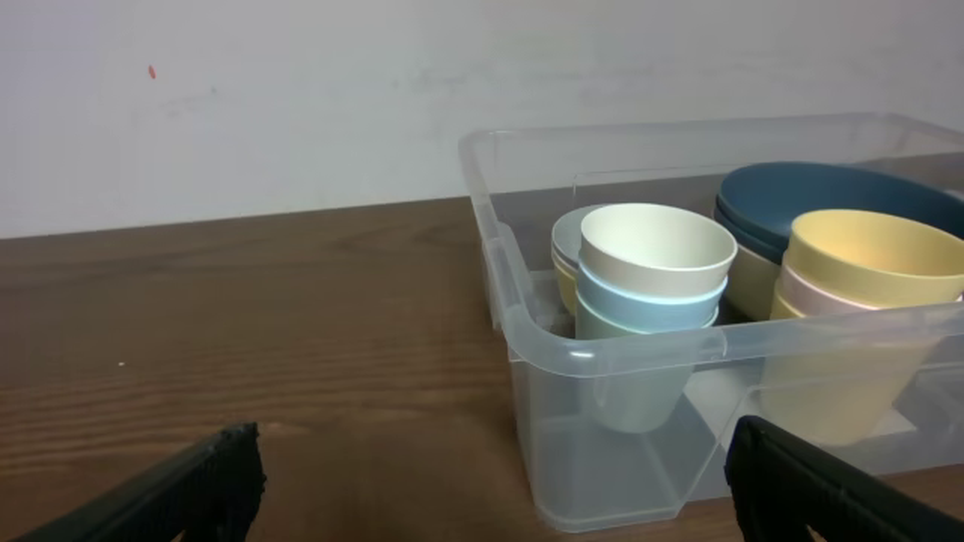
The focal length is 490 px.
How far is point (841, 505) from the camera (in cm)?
6.6
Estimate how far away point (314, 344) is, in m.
0.385
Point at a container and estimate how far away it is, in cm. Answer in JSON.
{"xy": [613, 479], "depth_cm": 23.1}
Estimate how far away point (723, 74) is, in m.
0.586
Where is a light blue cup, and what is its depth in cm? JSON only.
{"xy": [643, 313], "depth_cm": 23.3}
